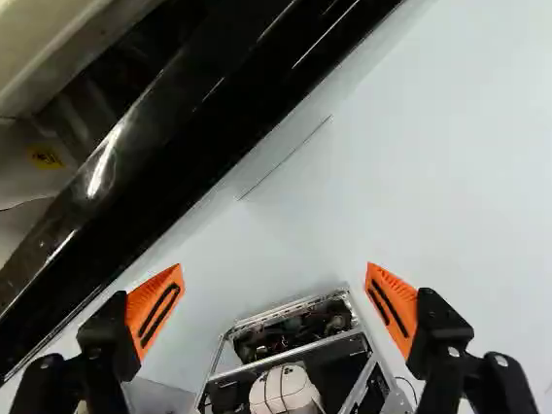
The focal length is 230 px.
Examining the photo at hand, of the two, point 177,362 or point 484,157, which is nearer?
point 484,157

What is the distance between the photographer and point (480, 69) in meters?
0.788

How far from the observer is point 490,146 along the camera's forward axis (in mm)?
833

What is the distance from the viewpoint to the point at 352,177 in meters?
0.869

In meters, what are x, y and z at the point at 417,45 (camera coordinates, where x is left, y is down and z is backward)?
(-0.466, -0.532, -0.788)

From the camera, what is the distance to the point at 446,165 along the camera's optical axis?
2.795 feet

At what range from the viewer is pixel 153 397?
1.138m

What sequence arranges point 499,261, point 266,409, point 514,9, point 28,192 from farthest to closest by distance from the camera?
1. point 499,261
2. point 514,9
3. point 266,409
4. point 28,192

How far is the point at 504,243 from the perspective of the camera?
88.9 centimetres

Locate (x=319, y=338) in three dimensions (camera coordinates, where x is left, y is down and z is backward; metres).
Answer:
(-0.160, 0.488, -0.828)

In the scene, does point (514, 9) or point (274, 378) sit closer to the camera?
point (274, 378)

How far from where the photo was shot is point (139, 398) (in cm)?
113.9

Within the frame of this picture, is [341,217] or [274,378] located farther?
[341,217]

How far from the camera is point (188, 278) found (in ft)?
3.111

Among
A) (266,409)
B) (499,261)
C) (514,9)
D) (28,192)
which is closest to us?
(28,192)

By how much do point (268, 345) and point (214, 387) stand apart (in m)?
0.249

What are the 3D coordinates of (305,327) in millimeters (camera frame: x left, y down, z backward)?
(-117, 477, -883)

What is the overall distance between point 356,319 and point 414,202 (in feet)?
1.604

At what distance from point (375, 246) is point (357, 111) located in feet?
1.662

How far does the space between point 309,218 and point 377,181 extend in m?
0.285

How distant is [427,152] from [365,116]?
0.846ft

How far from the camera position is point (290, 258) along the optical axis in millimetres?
919

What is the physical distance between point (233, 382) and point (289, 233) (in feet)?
1.691
